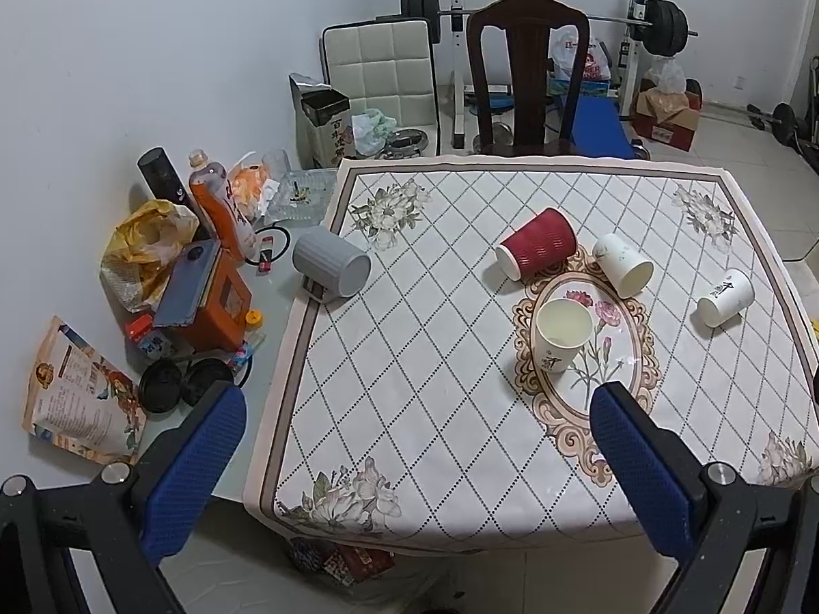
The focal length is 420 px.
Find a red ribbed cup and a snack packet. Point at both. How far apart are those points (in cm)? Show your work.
Red ribbed cup: at (539, 246), depth ≈ 60.4 cm
Snack packet: at (80, 392), depth ≈ 41.1 cm
Offset in the image plane ≈ 66.6 cm
Depth offset = 60.4 - 41.1 = 19.3 cm
Distance = √(offset in the image plane² + depth offset²) = √(66.6² + 19.3²) = 69.3 cm
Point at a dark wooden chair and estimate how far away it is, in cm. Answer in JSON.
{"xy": [528, 70], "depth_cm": 126.7}
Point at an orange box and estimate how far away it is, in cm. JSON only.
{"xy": [210, 307], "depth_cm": 53.2}
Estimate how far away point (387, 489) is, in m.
0.452
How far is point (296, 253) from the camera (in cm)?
63.6
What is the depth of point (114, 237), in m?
0.502
